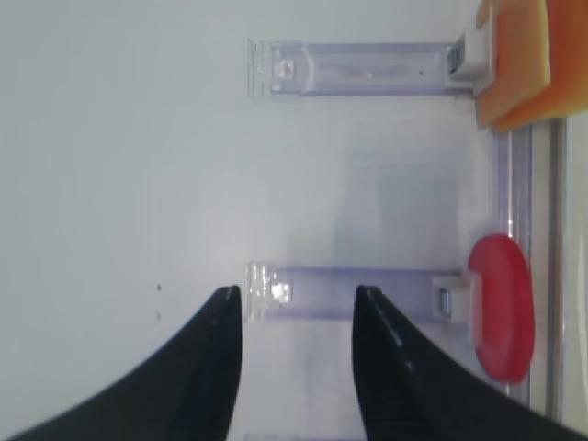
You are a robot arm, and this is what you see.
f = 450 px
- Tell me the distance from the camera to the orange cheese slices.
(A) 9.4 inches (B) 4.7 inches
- A
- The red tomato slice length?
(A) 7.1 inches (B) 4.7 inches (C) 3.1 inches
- C
